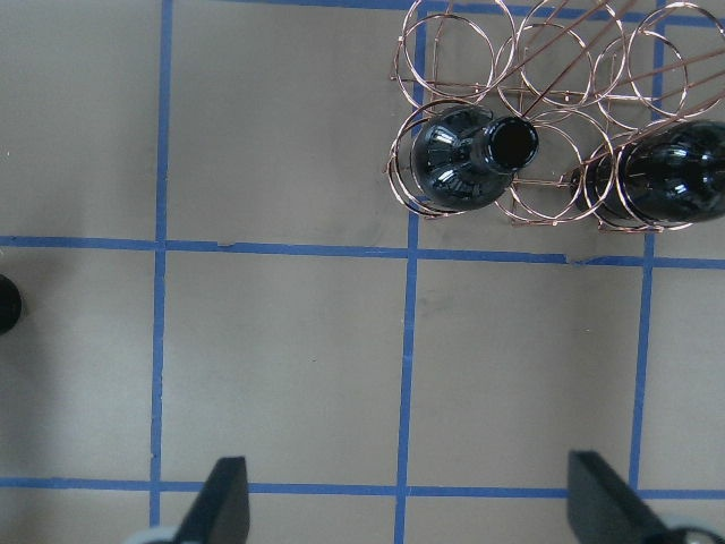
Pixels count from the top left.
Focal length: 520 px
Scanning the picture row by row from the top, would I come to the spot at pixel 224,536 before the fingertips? No
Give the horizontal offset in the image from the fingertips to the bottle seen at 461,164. Right by 4.8 cm
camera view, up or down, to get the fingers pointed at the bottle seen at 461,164 Up
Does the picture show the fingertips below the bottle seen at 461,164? Yes
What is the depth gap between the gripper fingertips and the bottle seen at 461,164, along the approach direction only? Approximately 17.8 cm
